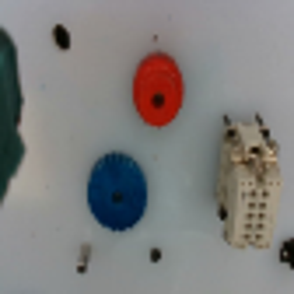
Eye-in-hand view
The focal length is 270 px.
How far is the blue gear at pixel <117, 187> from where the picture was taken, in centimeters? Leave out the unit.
25.4
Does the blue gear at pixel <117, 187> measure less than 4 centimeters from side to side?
no
